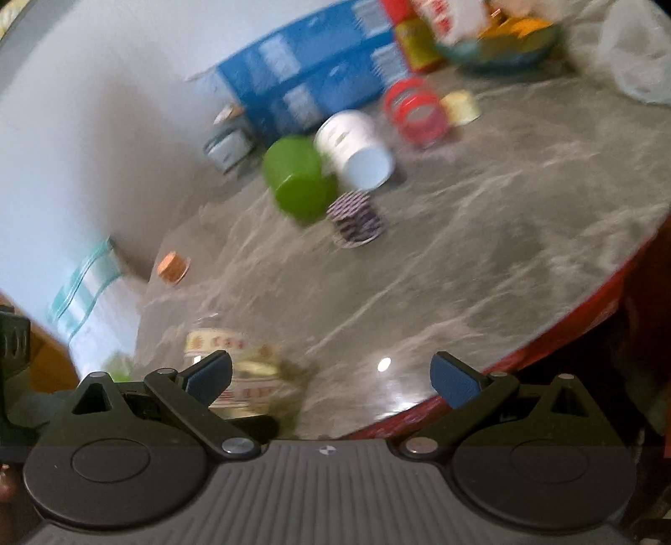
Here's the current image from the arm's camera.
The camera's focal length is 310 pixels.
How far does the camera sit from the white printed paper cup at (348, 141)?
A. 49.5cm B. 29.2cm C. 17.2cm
B
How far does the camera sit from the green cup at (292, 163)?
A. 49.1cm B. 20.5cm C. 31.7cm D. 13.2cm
C
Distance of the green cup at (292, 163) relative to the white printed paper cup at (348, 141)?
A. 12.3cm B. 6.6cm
B
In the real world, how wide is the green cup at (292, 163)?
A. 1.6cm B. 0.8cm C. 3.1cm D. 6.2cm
D
